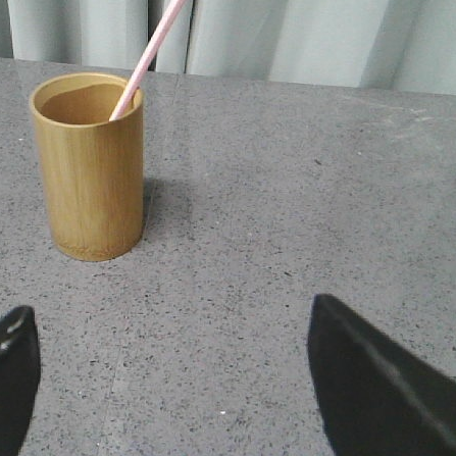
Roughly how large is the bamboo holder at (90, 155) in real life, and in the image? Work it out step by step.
Actual size ≈ 14.6 cm
Opposite edges: (86, 73), (86, 259)
Size in pixels = 259 - 73 = 186 px
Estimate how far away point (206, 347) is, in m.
0.352
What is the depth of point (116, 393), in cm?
32.3
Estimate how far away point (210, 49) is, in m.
0.673
